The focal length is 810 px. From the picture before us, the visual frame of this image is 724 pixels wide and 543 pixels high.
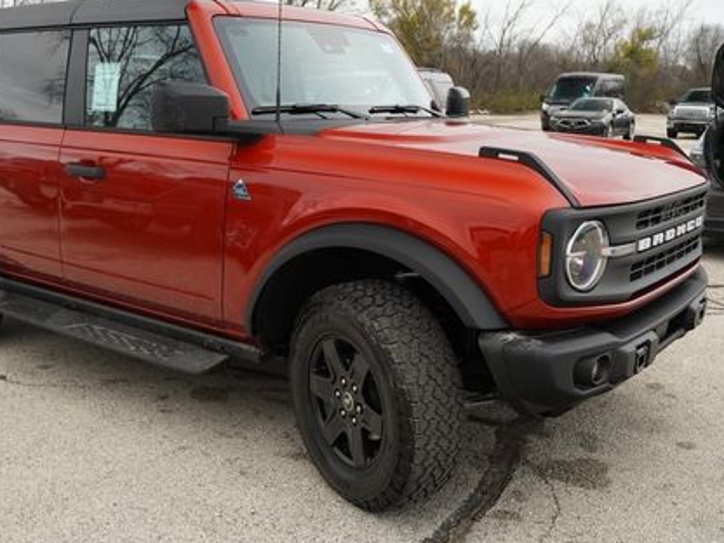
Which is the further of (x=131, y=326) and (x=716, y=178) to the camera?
(x=716, y=178)

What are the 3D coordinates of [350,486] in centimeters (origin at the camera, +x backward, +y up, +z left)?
(-295, -79, 4)

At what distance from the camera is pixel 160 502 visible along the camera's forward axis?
9.77 feet

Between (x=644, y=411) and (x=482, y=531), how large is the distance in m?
1.46

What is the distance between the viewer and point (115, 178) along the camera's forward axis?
3.59m

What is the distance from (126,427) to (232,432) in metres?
0.49

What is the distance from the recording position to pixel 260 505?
2.98 metres

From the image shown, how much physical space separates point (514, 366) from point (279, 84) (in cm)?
145

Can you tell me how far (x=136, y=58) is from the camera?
365 cm

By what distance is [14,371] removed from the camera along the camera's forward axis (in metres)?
4.32

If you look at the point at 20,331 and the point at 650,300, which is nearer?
the point at 650,300

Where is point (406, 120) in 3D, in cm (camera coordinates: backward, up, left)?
(-371, 68, -20)

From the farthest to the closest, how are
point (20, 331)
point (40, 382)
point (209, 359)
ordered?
point (20, 331)
point (40, 382)
point (209, 359)

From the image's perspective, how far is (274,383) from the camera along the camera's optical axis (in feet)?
14.0

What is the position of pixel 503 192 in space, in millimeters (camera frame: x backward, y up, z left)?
(-2600, 250, -449)

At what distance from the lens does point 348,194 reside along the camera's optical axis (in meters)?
2.87

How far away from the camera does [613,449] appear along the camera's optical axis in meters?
3.53

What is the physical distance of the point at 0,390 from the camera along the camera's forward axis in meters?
4.04

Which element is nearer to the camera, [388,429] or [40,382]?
[388,429]

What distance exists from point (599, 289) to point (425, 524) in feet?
3.39

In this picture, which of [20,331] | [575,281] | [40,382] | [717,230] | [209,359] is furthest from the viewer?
[717,230]

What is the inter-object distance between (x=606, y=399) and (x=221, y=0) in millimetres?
2627

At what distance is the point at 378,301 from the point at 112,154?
1.53 metres
